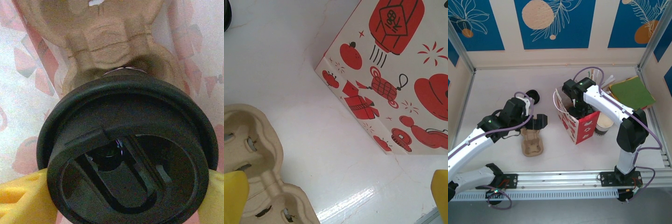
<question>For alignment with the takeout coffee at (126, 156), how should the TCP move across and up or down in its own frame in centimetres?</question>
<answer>0.1 centimetres left, 1.8 centimetres up.</answer>
